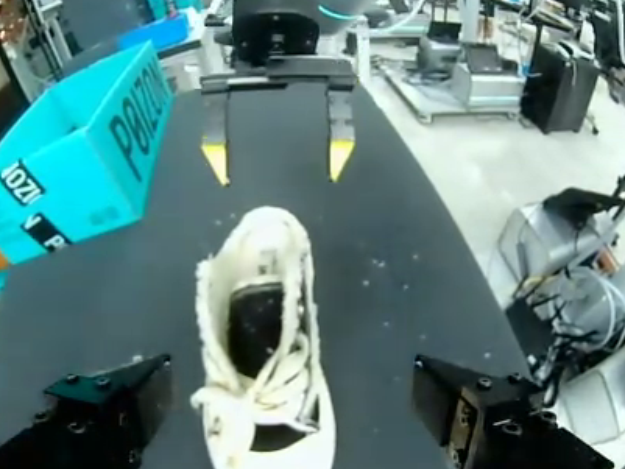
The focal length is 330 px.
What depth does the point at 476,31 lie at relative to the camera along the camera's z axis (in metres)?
1.618

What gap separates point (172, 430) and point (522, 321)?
1.020 meters

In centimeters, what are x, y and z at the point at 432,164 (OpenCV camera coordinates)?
(59.6, -34.9, 153.8)

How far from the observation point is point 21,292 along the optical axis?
34.7cm

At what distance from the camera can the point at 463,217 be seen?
1.303 m

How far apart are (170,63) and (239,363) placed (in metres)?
1.387

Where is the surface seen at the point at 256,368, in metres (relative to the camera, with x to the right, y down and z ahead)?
(-0.036, 0.087, 0.200)

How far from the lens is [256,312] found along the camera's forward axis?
0.730 feet

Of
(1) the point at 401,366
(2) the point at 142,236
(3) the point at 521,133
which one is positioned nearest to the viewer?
(1) the point at 401,366

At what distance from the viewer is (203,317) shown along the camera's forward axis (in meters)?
0.203

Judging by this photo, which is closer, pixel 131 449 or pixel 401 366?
pixel 131 449

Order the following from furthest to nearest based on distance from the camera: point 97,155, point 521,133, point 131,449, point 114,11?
point 521,133, point 114,11, point 97,155, point 131,449

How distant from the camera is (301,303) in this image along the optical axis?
8.15 inches

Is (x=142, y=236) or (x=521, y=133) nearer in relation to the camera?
(x=142, y=236)

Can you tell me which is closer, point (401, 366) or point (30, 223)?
point (401, 366)

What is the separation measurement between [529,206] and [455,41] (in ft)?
5.503

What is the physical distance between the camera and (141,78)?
0.469m

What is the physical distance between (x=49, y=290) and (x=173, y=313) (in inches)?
8.80

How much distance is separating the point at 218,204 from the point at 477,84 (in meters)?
1.828

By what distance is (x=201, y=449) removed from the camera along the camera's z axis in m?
0.223

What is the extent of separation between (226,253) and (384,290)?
151 mm

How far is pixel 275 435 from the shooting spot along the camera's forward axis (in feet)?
0.596

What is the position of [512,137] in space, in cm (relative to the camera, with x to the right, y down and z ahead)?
(120.7, -58.9, 166.9)
